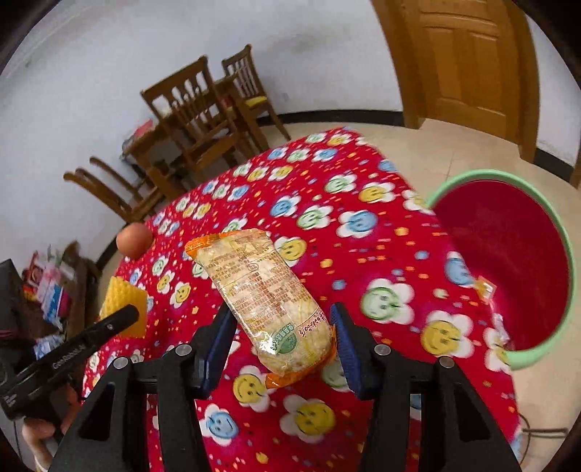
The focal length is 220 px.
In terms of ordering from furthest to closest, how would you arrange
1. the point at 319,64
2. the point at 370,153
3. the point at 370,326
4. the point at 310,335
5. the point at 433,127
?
the point at 319,64 > the point at 433,127 > the point at 370,153 > the point at 370,326 > the point at 310,335

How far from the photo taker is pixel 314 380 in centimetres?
13.5

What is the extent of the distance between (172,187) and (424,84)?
1.81m

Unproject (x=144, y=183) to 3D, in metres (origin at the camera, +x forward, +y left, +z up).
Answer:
(1.598, 1.205, 0.551)

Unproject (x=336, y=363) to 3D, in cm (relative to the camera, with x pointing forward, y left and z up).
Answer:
(13.8, -3.5, -7.9)

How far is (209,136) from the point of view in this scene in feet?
3.58

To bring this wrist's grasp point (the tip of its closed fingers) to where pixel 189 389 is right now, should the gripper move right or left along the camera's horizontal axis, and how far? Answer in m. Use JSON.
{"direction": "left", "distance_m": 0.033}

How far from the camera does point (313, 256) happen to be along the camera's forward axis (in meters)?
0.20

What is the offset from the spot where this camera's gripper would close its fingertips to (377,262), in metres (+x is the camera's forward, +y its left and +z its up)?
(0.043, -0.073, 0.025)

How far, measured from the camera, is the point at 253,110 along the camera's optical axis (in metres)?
1.43

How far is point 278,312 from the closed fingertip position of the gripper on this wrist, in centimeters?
2.6

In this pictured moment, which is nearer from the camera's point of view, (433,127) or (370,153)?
(370,153)

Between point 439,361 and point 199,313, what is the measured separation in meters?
0.22

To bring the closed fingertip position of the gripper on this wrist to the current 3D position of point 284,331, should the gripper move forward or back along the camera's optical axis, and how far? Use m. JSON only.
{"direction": "back", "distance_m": 0.031}

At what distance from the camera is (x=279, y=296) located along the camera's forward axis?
0.11 meters

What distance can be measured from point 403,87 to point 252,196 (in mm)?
1432

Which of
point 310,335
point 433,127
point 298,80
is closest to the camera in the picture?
point 310,335

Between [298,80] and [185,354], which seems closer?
[185,354]

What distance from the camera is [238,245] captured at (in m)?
0.13

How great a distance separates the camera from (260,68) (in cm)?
159.6

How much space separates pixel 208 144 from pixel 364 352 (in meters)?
1.37

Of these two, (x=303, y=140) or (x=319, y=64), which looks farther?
(x=319, y=64)

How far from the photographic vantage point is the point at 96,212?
1.76 metres

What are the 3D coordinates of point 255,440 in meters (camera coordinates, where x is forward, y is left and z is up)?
(0.118, 0.022, -0.140)

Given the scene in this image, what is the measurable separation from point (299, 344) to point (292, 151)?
13.35 inches

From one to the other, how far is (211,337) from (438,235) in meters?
0.19

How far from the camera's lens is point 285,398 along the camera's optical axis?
0.13 metres
